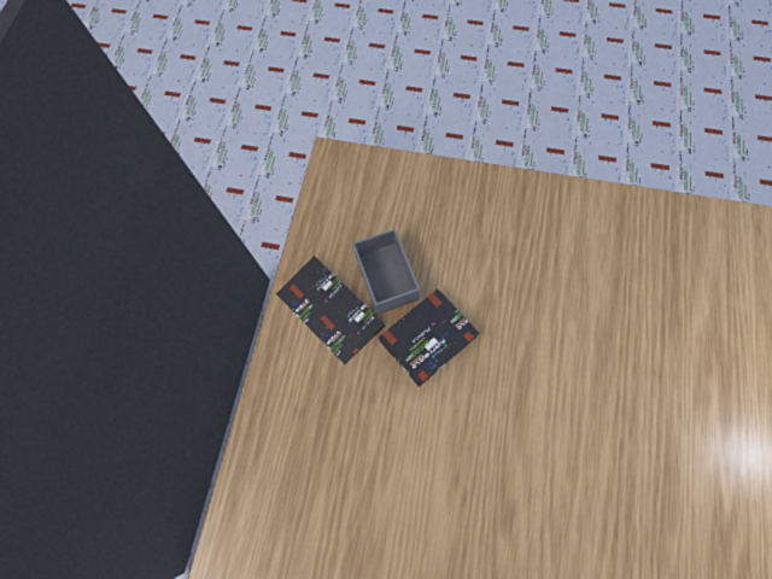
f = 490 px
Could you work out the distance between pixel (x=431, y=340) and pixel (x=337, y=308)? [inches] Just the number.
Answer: 5
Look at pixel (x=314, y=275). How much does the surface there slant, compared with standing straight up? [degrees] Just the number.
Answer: 81
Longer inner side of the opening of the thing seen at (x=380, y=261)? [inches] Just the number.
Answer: 3
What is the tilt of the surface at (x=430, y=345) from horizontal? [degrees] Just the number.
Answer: 0
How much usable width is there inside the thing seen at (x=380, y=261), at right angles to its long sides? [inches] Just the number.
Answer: 2
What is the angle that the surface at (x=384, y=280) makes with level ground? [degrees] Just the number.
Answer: 0
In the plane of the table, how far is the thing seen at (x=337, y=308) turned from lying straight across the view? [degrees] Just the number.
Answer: 45
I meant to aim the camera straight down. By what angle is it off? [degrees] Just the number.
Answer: 19
